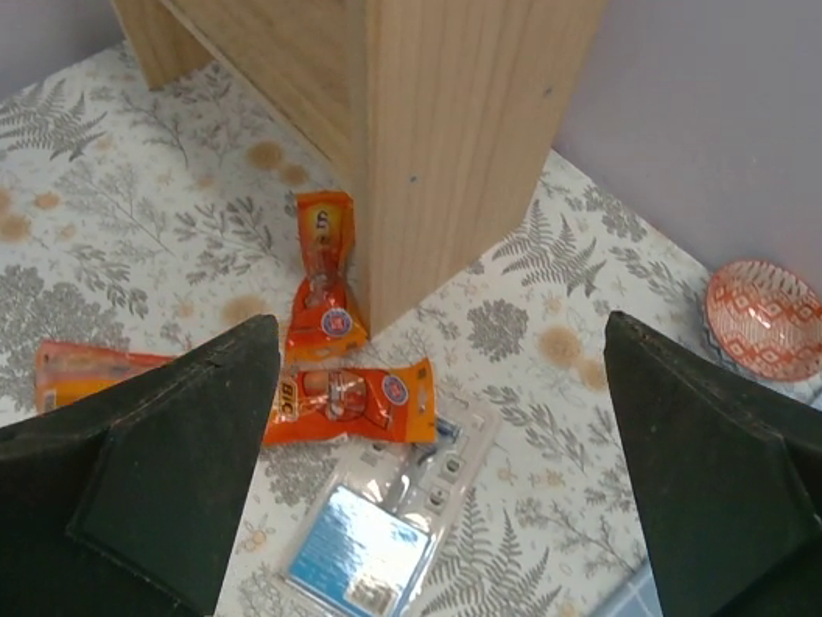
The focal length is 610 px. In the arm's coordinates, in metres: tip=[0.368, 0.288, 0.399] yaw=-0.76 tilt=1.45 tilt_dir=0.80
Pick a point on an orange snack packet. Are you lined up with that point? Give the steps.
Orange snack packet: at (327, 329)
Where the gripper would land if lowered straight down: (398, 542)
Offset right in the picture ≈ -0.069 m
Offset up in the picture ≈ 0.164 m
Picture right, in the arm's axes = (cos(yaw), sin(yaw)) = (cos(-0.76), sin(-0.76)) = (0.725, -0.689)
Picture up, in the arm's axes = (-sin(yaw), cos(yaw)) = (0.689, 0.725)
Move = offset right · picture right + offset up · picture up = -0.069 · (0.725, -0.689) + 0.164 · (0.689, 0.725) = (0.063, 0.166) m
Goal = tip + move = (0.368, 0.288) + (0.063, 0.166) = (0.431, 0.454) m
Length of the move = √(0.063² + 0.166²) = 0.178 m
Lined up (within 0.02 m)? 0.178 ≥ 0.02, so no
